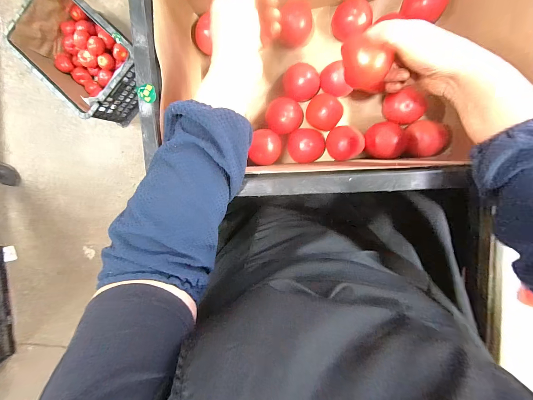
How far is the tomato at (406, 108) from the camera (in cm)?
44.1
